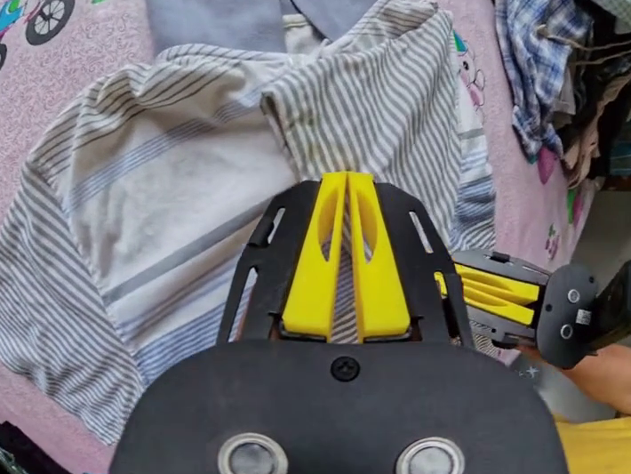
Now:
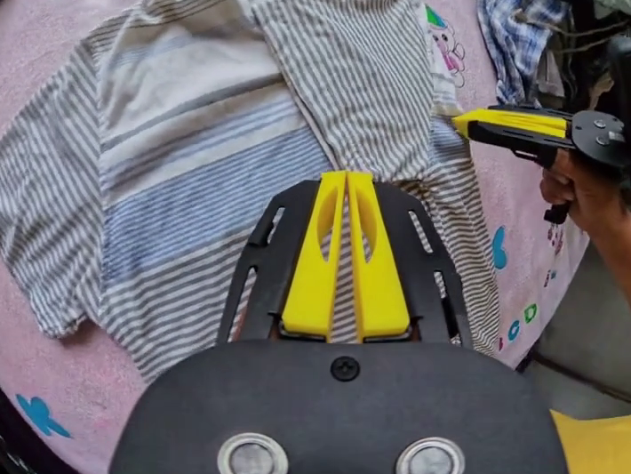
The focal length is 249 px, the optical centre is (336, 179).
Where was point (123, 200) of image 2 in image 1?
[147, 344]
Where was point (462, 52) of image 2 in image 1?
[482, 81]
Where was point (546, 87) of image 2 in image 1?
[558, 106]
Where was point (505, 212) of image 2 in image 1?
[511, 244]
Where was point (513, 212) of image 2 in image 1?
[518, 239]
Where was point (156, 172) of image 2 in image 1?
[177, 314]
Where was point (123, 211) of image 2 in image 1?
[154, 351]
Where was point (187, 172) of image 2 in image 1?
[212, 311]
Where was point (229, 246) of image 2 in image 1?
hidden
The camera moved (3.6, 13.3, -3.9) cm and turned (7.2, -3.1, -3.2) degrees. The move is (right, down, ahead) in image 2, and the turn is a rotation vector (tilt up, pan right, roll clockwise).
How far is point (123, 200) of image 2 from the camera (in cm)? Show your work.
Match in image 1: (147, 344)
Lens distortion: too large to triangulate
Depth by eye ≈ 18.3 cm
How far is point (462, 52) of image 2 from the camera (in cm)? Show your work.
Match in image 1: (482, 81)
Lens distortion: too large to triangulate
Depth by eye ≈ 40.1 cm
